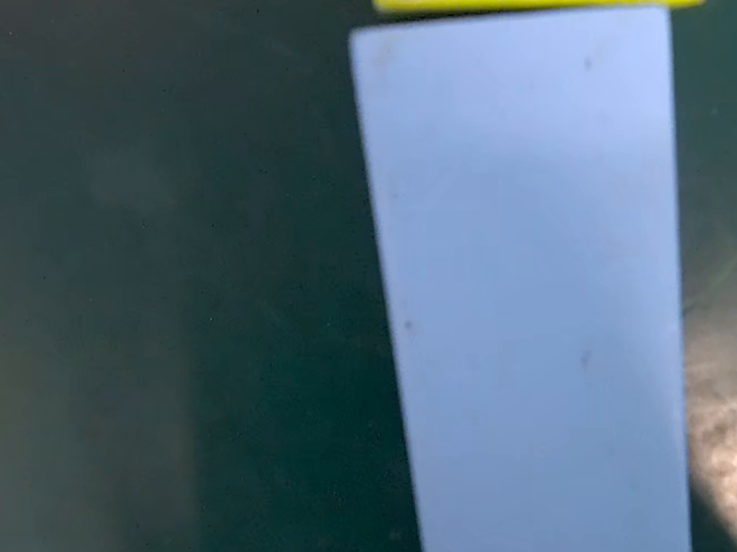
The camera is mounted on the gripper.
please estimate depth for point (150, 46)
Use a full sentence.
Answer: The depth at point (150, 46) is 81 mm.
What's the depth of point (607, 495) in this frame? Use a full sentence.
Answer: From the lens, point (607, 495) is about 76 mm away.
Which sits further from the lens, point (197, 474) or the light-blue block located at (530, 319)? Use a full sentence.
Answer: Ranking the light-blue block located at (530, 319) and point (197, 474) by depth, the farther comes out as point (197, 474).
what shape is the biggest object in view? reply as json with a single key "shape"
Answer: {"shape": "roughly rectangular, narrowing toward the bottom"}
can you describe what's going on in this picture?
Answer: a plain light blue, flat-looking piece with a few small dark marks takes up much of the right side, over a dark green surface. a strip of bright yellow peeks in at the top edge, and there's a brighter brownish patch at the lower right. the picture is a bit blurry.
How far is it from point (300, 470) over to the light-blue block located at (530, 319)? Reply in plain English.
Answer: Straight-line distance, point (300, 470) to the light-blue block located at (530, 319): 36 mm.
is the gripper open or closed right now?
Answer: can't tell, no clear gripper fingers in view
